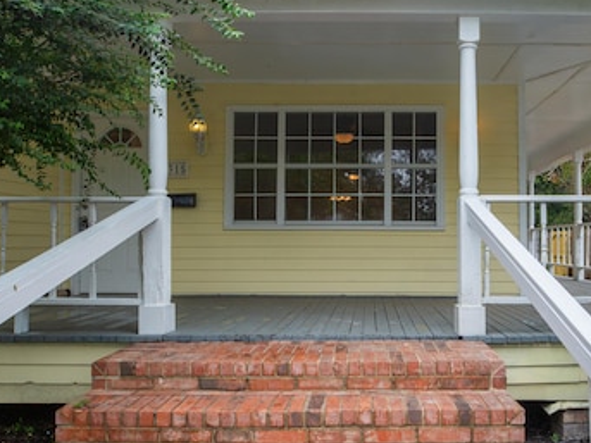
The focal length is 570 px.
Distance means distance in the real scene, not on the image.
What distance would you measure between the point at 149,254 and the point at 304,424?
1.74 m

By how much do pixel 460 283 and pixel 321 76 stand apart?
3310 mm

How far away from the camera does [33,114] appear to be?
114 inches

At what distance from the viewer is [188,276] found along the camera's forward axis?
20.7 feet

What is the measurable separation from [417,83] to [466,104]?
2329mm

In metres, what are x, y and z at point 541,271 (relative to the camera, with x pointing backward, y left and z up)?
(-2.95, -1.32, -0.27)

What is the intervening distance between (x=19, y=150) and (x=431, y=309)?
3403 millimetres

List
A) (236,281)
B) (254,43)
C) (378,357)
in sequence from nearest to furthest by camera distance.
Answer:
(378,357) < (254,43) < (236,281)

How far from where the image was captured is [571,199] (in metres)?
3.61

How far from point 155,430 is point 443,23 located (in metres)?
3.64

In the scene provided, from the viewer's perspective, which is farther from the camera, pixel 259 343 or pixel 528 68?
pixel 528 68

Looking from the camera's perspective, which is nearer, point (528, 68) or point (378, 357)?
point (378, 357)

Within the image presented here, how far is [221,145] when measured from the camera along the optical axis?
6.44m

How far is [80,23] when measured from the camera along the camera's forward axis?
284 cm

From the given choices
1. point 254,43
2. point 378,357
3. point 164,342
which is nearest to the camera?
point 378,357

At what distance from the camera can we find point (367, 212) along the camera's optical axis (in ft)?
20.7

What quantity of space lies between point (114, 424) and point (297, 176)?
157 inches

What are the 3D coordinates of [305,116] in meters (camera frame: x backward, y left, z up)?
(-6.45, -0.13, 1.17)

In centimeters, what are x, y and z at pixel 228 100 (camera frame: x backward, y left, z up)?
(-647, 72, 132)

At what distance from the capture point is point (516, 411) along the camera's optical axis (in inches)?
104

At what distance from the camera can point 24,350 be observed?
3.73m

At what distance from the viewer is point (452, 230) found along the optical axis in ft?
19.9

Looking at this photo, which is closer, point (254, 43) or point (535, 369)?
point (535, 369)
